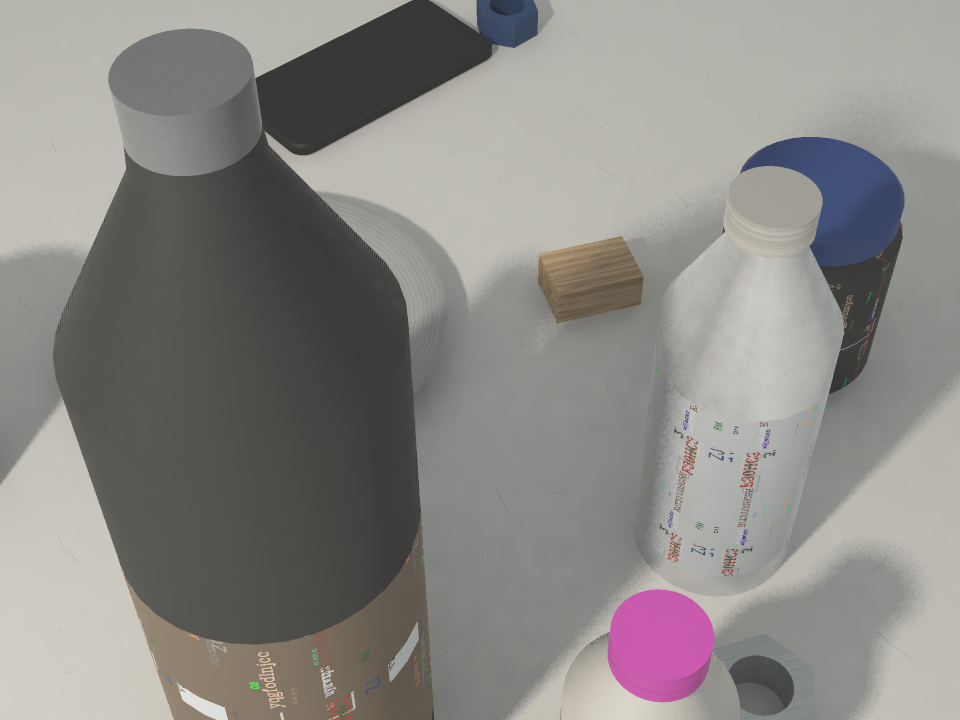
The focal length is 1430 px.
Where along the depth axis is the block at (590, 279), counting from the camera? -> 66.9 cm.
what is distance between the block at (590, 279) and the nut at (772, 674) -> 21.2 cm.
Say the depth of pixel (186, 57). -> 30.1 cm.
